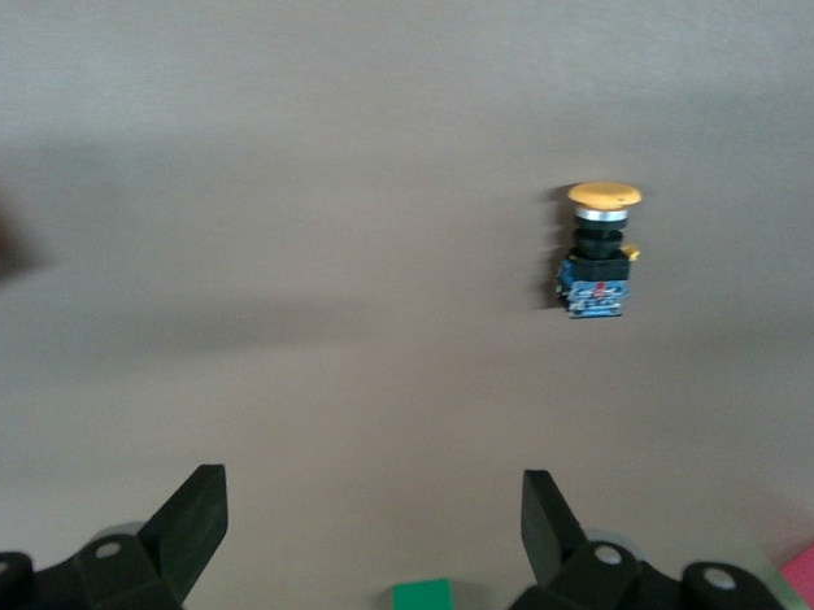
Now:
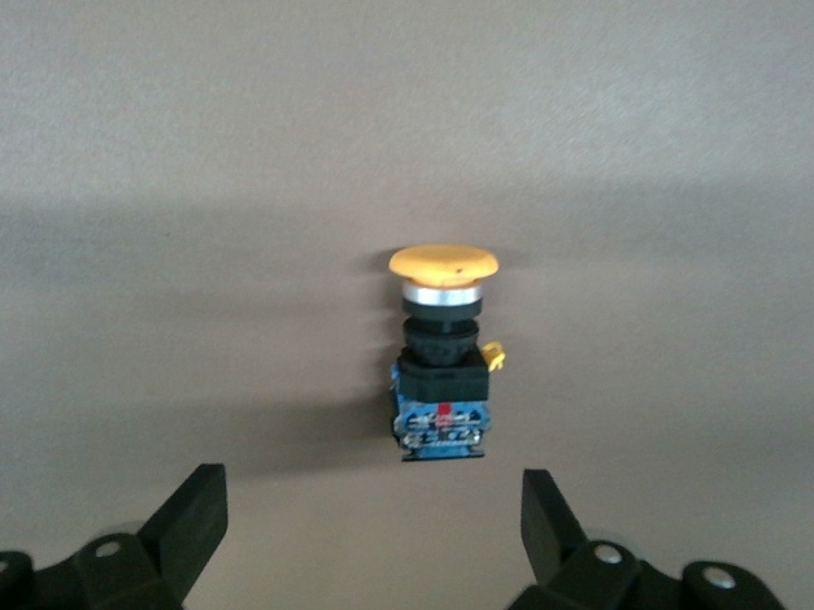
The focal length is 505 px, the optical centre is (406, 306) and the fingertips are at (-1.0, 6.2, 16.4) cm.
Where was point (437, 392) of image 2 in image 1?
[596, 275]
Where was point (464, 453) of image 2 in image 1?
[609, 313]
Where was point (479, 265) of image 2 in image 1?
[629, 196]
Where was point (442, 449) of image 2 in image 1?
[596, 311]
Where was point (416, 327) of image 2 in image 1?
[584, 234]
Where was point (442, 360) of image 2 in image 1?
[599, 255]
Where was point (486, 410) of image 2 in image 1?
[626, 286]
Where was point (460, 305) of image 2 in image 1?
[614, 221]
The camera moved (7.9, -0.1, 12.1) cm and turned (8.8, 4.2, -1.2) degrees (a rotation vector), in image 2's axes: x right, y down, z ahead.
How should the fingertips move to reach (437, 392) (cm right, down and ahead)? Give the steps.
Same point in image 1: (596, 275)
Lens distortion: small
Without the rotation = (596, 275) rotated by (-8.8, -4.2, 1.2) degrees = (555, 356)
Parallax in x = 555 - 437 = 118 px
Pixels from centre = 555 - 406 = 149 px
Depth = (focal length * move right - pixels from centre * move ahead) / parallax = (505 * 7.9 - 149 * 12.1) / 118 = (3989.5 - 1802.9) / 118 = 2186.6 / 118 = 18.5 cm
Right of the camera = (x - centre x) * depth / focal length = (437 - 406) * 18.5 / 505 = 1.1 cm
Down from the camera = (y - centre y) * depth / focal length = (392 - 306) * 18.5 / 505 = 3.2 cm
Offset = (right, down, depth) - fingertips = (1.1, 3.2, 18.5) - (-1.0, 6.2, 16.4) = (2.1, -3.0, 2.1) cm
Between the fingers? no
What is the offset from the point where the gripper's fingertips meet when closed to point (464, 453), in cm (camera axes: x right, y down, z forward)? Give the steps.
Same point in image 1: (609, 313)
Lens distortion: small
Without the rotation = (609, 313) rotated by (-8.8, -4.2, 1.2) degrees = (569, 394)
Parallax in x = 569 - 464 = 105 px
Pixels from centre = 569 - 406 = 163 px
Depth = (focal length * move right - pixels from centre * move ahead) / parallax = (505 * 7.9 - 163 * 12.1) / 105 = (3989.5 - 1972.3) / 105 = 2017.2 / 105 = 19.2 cm
Right of the camera = (x - centre x) * depth / focal length = (464 - 406) * 19.2 / 505 = 2.2 cm
Down from the camera = (y - centre y) * depth / focal length = (453 - 306) * 19.2 / 505 = 5.6 cm
Offset = (right, down, depth) - fingertips = (2.2, 5.6, 19.2) - (-1.0, 6.2, 16.4) = (3.2, -0.6, 2.8) cm
Between the fingers? no
